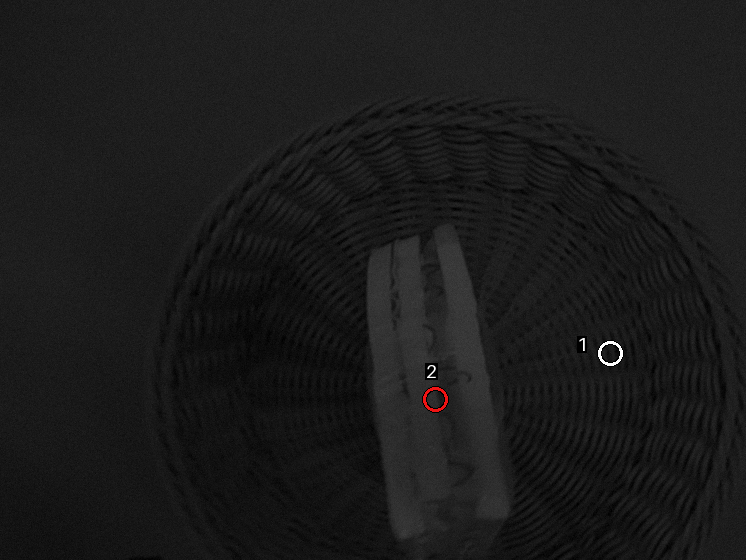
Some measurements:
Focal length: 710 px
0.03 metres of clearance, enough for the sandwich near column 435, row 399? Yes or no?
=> No
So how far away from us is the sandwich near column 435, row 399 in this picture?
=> ~0.290 metres
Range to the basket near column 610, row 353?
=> ~0.371 metres
